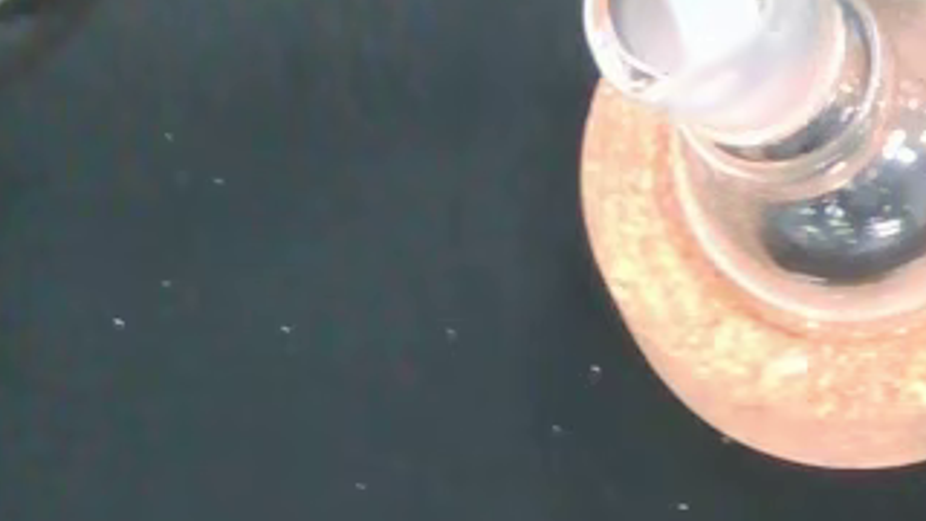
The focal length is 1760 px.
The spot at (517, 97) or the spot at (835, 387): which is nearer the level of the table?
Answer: The spot at (517, 97)
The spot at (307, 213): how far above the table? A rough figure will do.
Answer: 0 inches
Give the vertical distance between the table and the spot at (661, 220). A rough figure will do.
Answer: 1 inch
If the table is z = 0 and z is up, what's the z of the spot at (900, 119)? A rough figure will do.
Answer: 2 inches
